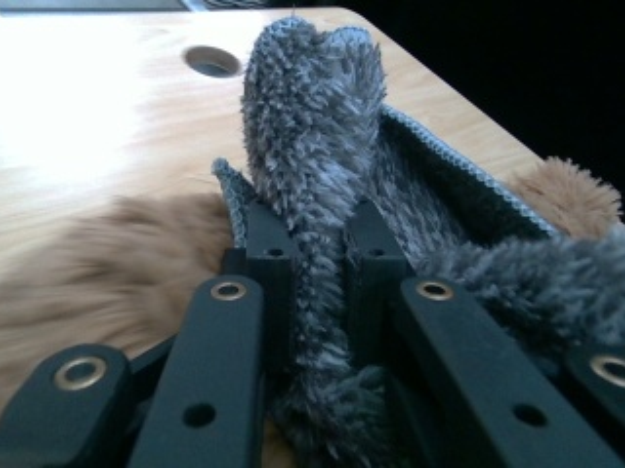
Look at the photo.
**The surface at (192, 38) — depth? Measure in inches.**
14.7

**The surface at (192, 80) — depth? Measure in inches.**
13.1

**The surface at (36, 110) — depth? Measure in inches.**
10.2

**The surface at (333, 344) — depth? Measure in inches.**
3.5

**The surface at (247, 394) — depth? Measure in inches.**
2.1

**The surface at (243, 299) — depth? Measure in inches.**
2.9

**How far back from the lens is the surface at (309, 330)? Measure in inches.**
3.5

